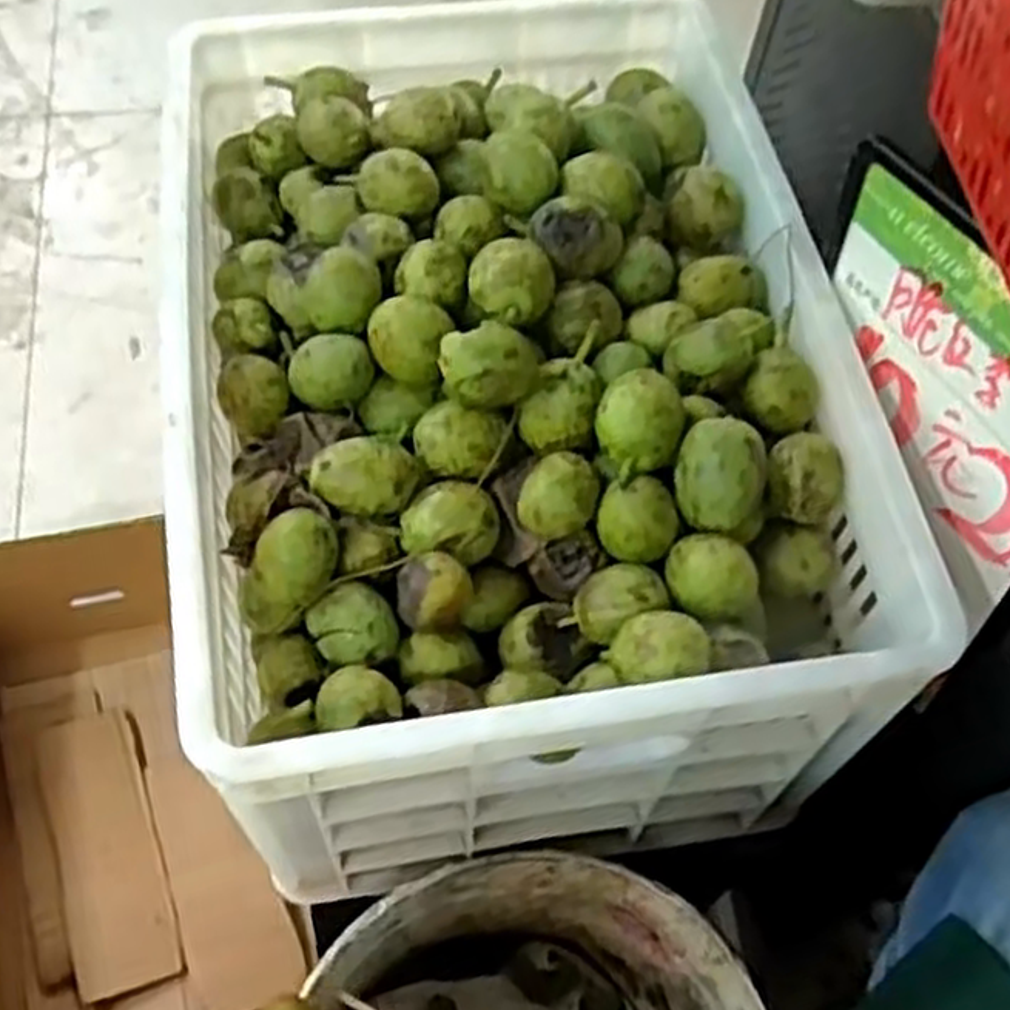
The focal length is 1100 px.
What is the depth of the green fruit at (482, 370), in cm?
58.0
